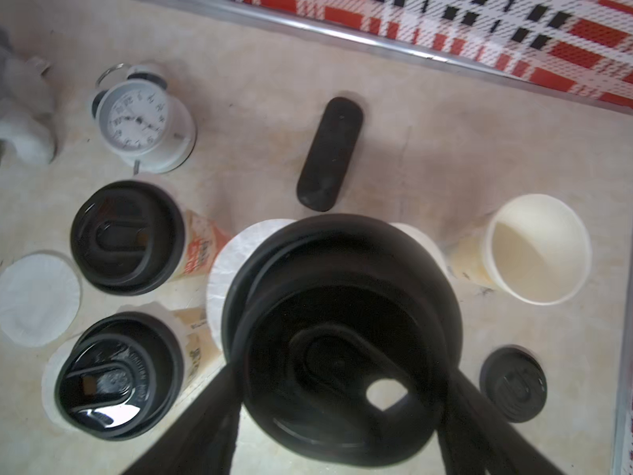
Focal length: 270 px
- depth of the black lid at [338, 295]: 3.3 in
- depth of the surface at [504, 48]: 16.0 in
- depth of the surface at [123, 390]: 8.4 in
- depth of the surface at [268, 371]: 3.6 in
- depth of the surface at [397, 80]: 16.4 in
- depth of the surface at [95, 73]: 17.6 in
